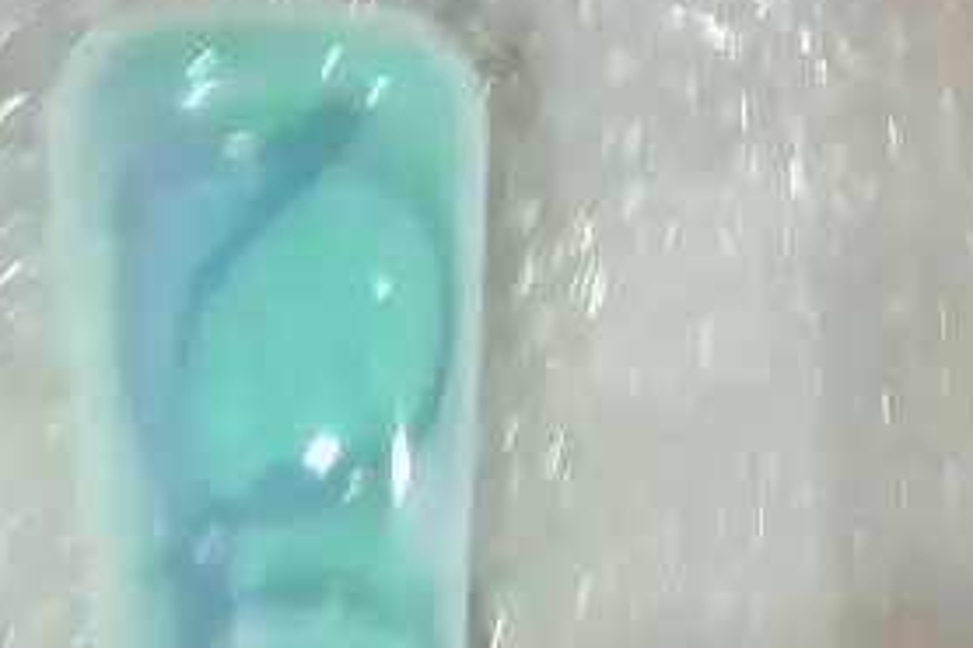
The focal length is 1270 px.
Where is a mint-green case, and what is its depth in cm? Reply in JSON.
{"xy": [271, 439], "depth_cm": 19.2}
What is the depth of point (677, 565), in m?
0.227
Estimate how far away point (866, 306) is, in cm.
20.5
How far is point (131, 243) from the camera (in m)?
0.185
